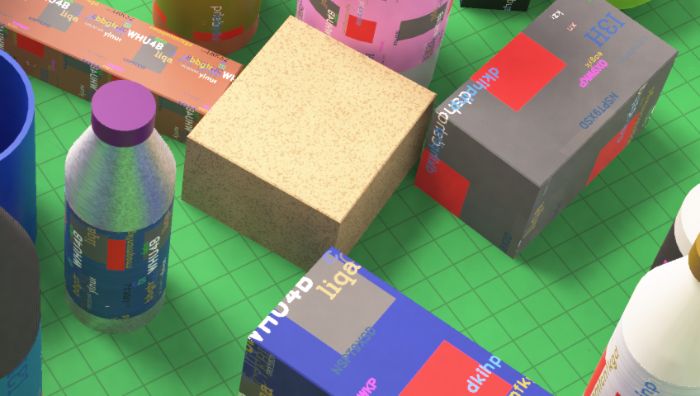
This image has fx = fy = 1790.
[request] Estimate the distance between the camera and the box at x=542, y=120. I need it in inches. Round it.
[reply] 39 in.
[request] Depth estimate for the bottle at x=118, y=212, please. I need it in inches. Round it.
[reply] 34 in.
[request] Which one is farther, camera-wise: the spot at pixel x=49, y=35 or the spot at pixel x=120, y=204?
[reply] The spot at pixel x=49, y=35.
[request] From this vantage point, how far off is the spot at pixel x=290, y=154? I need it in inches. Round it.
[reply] 38 in.
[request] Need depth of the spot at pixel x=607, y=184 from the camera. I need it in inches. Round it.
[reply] 42 in.
